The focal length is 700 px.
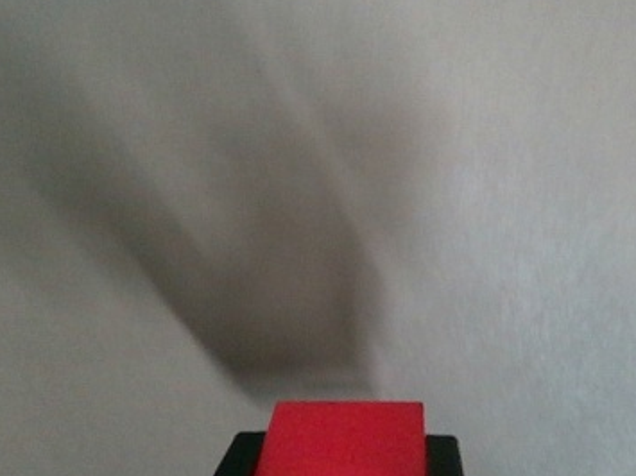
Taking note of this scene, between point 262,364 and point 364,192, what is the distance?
0.190 feet

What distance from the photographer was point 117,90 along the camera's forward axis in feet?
0.58

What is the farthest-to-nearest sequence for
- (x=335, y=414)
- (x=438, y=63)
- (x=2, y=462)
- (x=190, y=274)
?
(x=2, y=462)
(x=190, y=274)
(x=438, y=63)
(x=335, y=414)

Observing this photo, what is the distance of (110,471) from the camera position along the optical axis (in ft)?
0.70

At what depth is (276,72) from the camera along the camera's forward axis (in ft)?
0.57

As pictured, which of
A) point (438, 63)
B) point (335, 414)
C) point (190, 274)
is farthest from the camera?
point (190, 274)

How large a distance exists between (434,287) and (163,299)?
74 mm

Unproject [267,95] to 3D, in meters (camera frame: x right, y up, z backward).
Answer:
(-0.012, 0.035, -0.175)

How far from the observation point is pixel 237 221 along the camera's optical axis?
0.19 m

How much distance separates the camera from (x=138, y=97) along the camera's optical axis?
0.584 feet

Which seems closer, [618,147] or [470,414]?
[618,147]

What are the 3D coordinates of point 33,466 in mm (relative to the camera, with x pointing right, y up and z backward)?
(-84, -68, -215)

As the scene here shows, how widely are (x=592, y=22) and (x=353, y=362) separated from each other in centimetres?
11.0

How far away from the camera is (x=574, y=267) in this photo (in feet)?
0.60

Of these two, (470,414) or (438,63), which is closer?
(438,63)

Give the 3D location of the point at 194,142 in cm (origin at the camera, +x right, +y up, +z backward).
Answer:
(-3.1, 2.4, -18.1)

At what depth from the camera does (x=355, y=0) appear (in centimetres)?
16.6

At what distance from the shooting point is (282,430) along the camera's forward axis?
0.14m

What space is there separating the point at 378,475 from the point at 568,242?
0.288 feet

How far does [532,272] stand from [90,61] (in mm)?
126

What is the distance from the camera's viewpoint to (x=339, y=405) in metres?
0.15

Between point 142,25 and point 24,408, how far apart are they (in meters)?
0.12

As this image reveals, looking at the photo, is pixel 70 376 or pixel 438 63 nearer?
pixel 438 63
